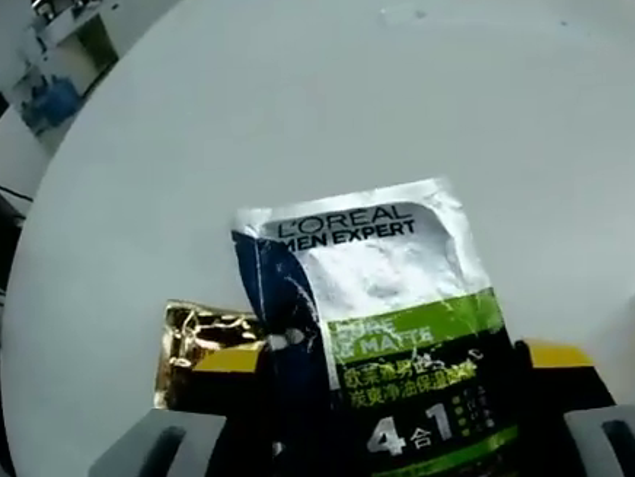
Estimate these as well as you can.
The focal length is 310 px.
At what distance from the camera does the table at x=369, y=60 appear (mm)? A rough figure will do.
About 221 millimeters.
At what distance from the camera does the small gold packet at x=201, y=344 appear (mm)? A rough figure will do.
About 140 millimeters.
At what distance from the camera does the green-and-silver sachet at x=391, y=344 appear (mm)? A rough figure will do.
About 117 millimeters.
At what distance from the camera does the spot at x=233, y=270 appear (mm)? A rough figure will do.
About 156 millimeters.
At what distance from the camera does the spot at x=463, y=285 appear (mm)? A rough figure will do.
About 123 millimeters.
